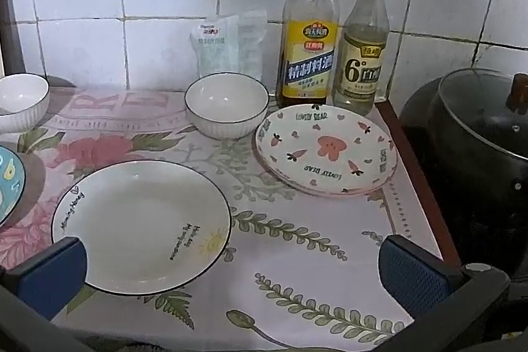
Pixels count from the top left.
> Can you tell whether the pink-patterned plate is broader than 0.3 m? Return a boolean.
False
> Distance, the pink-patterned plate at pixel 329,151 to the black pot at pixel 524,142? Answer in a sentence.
The pink-patterned plate at pixel 329,151 and the black pot at pixel 524,142 sit about 0.312 m from each other.
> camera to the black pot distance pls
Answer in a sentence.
Seen from the camera, the black pot lies at a depth of 0.596 m.
